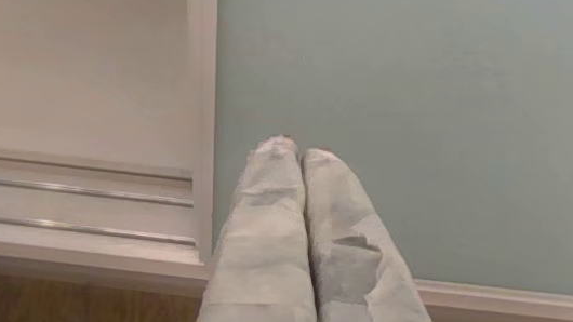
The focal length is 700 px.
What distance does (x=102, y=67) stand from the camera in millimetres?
735

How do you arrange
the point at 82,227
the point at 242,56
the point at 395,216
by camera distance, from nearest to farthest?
the point at 242,56, the point at 395,216, the point at 82,227

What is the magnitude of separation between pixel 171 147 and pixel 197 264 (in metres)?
0.12

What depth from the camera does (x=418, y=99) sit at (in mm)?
421

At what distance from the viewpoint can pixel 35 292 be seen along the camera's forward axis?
0.68m

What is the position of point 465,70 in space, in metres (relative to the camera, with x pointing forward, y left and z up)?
(0.400, -0.098, 0.050)

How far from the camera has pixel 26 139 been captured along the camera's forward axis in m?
0.68

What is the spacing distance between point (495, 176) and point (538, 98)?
86 millimetres

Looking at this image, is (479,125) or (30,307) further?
(30,307)

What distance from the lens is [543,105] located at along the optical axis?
424 millimetres

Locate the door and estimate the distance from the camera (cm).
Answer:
(563, 52), 38.6 cm

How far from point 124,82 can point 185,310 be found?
247mm

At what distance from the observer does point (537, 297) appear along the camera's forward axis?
663mm

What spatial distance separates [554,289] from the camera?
650 millimetres

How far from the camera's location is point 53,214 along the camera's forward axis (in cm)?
65.7

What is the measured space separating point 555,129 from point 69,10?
537 millimetres

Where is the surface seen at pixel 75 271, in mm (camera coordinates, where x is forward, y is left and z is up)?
(682, 214, -111)

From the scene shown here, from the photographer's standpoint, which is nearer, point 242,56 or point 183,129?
point 242,56
